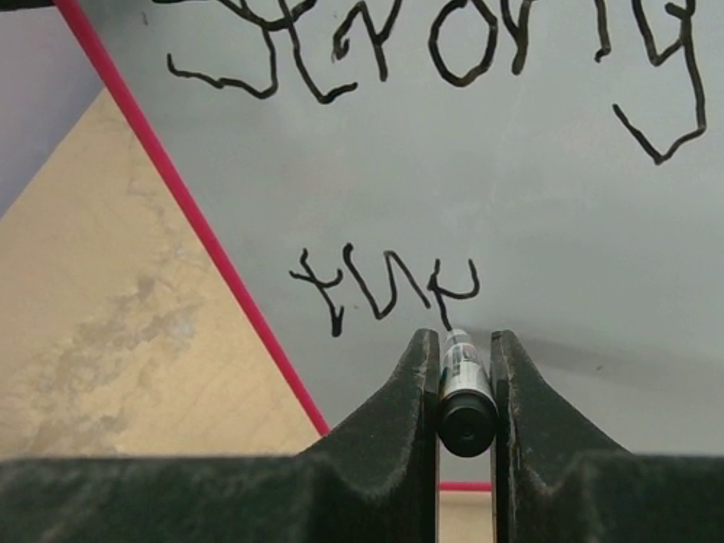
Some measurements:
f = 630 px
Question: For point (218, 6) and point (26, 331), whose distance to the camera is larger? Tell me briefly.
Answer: Of the two, point (218, 6) and point (26, 331), the farther is point (26, 331).

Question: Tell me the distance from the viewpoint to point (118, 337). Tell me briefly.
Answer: The depth of point (118, 337) is 46.1 cm.

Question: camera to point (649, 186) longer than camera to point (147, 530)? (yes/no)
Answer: yes

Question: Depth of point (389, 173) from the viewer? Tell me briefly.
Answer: Point (389, 173) lies at roughly 19.1 cm from the camera.

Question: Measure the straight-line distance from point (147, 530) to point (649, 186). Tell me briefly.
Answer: In the real scene, point (147, 530) and point (649, 186) are separated by 16.6 cm, point to point.

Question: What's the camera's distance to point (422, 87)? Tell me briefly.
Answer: The estimated depth of point (422, 87) from the camera is 16.9 cm.

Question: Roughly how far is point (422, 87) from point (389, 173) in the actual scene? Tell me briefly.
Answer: Going straight from point (422, 87) to point (389, 173) covers 3.0 cm.

